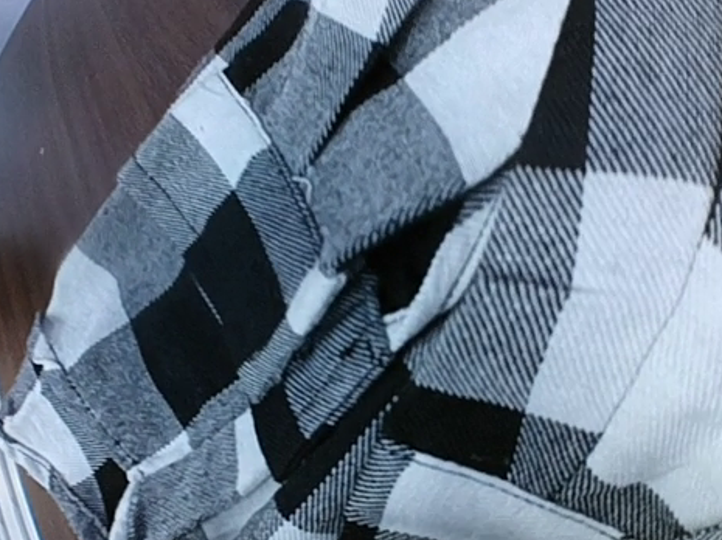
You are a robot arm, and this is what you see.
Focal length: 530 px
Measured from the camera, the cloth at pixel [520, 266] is 7.1 centimetres away.
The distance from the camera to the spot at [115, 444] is 13.7 centimetres.
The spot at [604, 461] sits 6.8 centimetres from the camera.
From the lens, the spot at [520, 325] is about 7.2 centimetres away.
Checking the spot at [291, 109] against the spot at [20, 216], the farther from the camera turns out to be the spot at [20, 216].
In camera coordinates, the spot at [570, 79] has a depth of 6.8 centimetres.
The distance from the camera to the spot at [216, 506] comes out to 11.2 centimetres.
